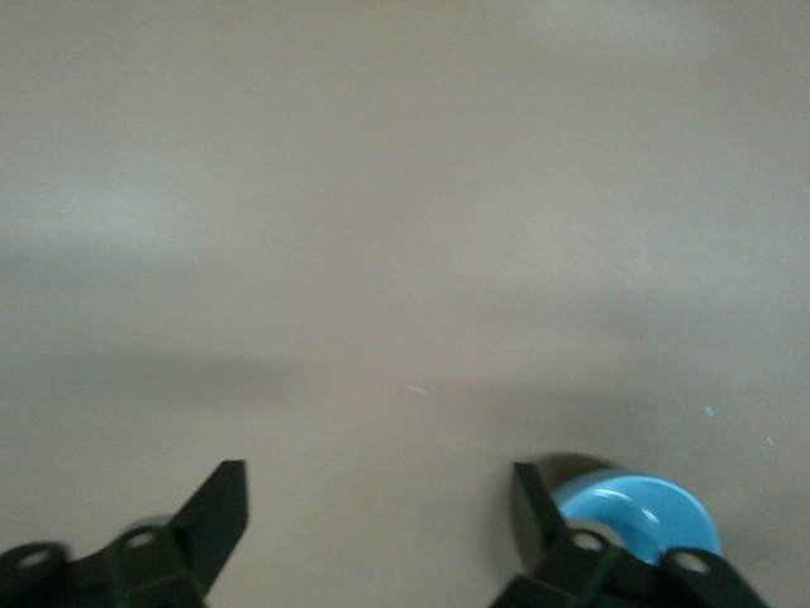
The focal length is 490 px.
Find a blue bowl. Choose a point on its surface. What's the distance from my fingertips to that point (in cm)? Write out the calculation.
Where the fingertips would meet: at (378, 495), depth: about 16.4 cm
Blue bowl: at (656, 518), depth: about 34.7 cm
Ahead = object depth - fingertip depth = 34.7 - 16.4 = 18.3 cm
Right of the fingertips: about 18.7 cm
Down from the fingertips: about 8.7 cm
Total distance = sqrt(ahead^2 + right^2 + down^2) = sqrt(18.3^2 + 18.7^2 + 8.7^2) = 27.6 cm
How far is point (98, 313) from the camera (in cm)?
33.6
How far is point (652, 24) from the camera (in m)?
0.346
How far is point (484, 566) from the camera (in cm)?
37.5
